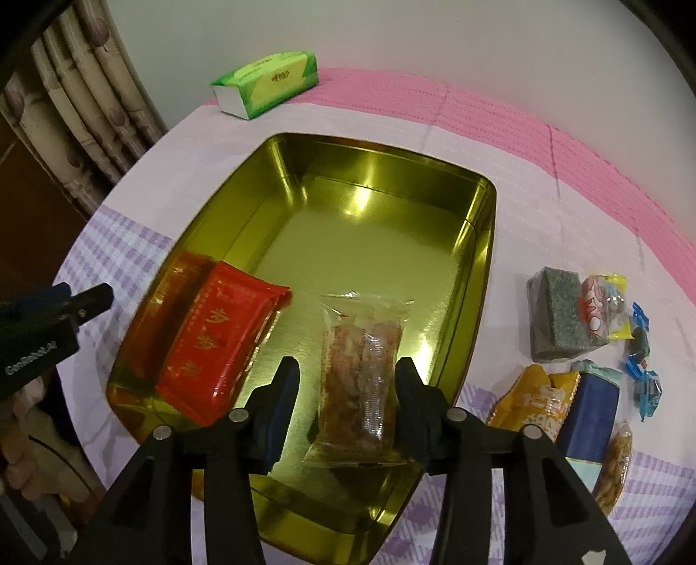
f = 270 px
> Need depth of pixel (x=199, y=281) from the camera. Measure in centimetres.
17.3 centimetres.
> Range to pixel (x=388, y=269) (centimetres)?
17.8 centimetres.
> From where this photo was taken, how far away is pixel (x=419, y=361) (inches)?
6.0 inches.
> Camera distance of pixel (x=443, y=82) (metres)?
0.291 metres.
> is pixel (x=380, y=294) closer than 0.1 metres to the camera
No.
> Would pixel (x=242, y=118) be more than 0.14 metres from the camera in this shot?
Yes.
